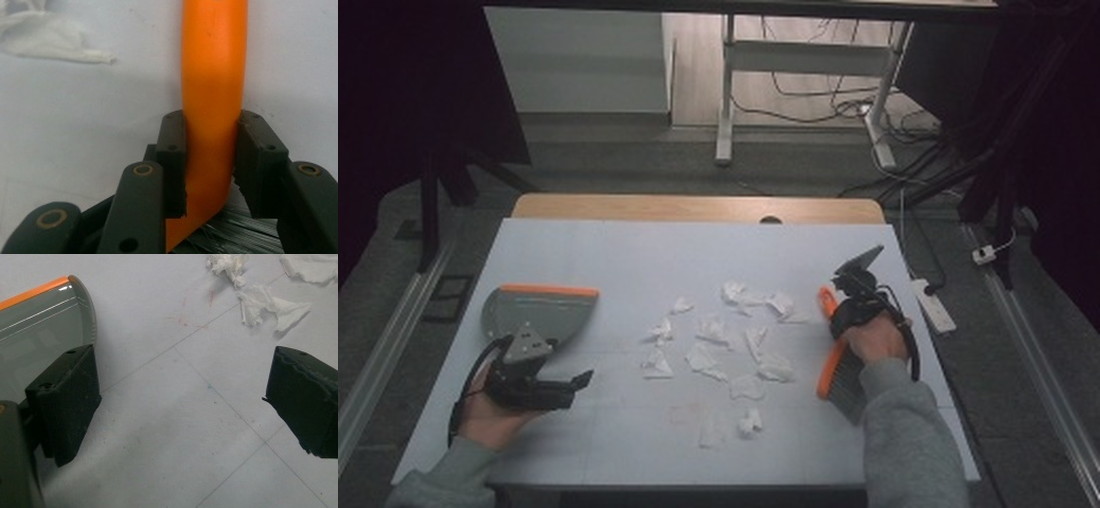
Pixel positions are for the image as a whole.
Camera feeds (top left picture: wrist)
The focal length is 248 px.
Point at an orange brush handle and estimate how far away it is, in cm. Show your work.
Position in the image: (214, 65)
Edges: (183, 113), (238, 117)
Size in pixels = sqrt((238 - 183)**2 + (117 - 113)**2) = 55 px
Actual size ~ 1.9 cm
Distance = focal length * actual size / size in pixels = 248 * 1.9 / 55 = 8.6 cm
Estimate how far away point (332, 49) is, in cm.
10.4
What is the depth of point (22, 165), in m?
0.115
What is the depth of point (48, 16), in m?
0.101
